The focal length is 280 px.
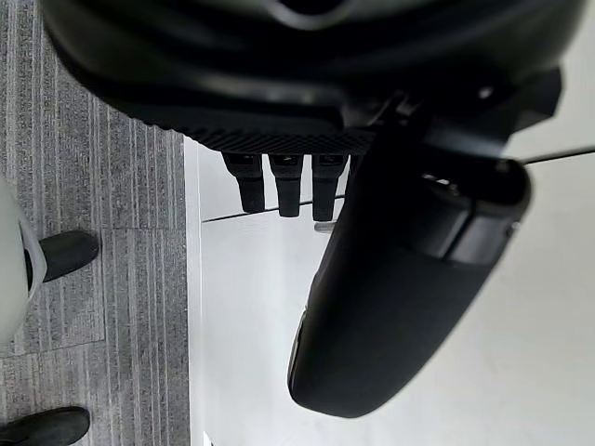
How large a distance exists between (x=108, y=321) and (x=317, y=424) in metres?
0.484

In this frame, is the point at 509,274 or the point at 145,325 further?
the point at 145,325

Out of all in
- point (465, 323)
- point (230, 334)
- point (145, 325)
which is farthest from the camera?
point (145, 325)

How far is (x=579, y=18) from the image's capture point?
113mm

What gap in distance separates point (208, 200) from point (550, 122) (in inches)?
19.50

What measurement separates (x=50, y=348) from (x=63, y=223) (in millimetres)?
227

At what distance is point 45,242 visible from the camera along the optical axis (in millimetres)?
473

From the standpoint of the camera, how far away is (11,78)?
0.458m

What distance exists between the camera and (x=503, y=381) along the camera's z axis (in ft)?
0.490

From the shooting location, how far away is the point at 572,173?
126 millimetres

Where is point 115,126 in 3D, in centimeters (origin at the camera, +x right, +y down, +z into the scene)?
(-39.4, -22.6, 55.6)

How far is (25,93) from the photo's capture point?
1.544ft

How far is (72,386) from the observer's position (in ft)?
1.668

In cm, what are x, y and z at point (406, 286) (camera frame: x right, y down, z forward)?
(1.7, 0.8, 4.9)

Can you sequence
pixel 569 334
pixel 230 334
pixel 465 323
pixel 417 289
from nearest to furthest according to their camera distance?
1. pixel 417 289
2. pixel 569 334
3. pixel 465 323
4. pixel 230 334

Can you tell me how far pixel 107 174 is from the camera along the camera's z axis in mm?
547

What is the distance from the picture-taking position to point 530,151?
0.139 metres

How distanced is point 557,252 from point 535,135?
5.8 centimetres

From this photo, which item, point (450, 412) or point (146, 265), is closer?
point (450, 412)

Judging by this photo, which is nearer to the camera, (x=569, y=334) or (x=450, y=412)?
(x=569, y=334)

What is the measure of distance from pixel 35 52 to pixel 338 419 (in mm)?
755

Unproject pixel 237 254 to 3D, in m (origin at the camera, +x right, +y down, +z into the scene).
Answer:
(-0.114, 0.024, 0.430)

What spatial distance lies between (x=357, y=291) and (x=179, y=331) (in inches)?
26.60
